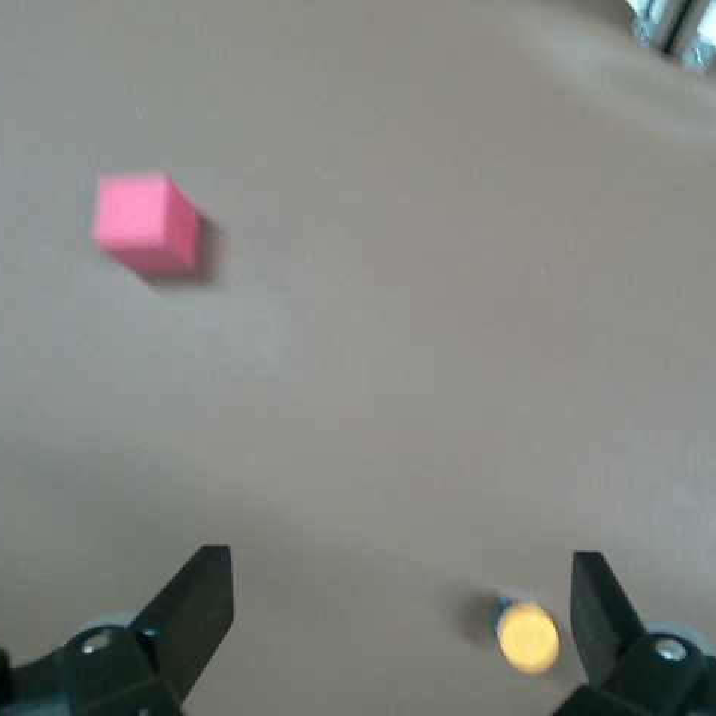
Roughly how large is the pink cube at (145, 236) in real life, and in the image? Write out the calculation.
True span ≈ 8.8 cm
Edge pixels: (145, 173), (145, 273)
Span in the image = 273 − 173 = 100 px
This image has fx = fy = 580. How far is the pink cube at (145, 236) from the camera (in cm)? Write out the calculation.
Depth = focal length × true span / span in the image = 580 × 8.8 / 100 = 51.0 cm
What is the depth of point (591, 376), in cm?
49.3
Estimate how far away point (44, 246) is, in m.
0.541
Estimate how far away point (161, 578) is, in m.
0.468
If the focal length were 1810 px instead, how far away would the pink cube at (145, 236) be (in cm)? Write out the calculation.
Depth = focal length × true span / span in the image = 1810 × 8.8 / 100 = 159.3 cm
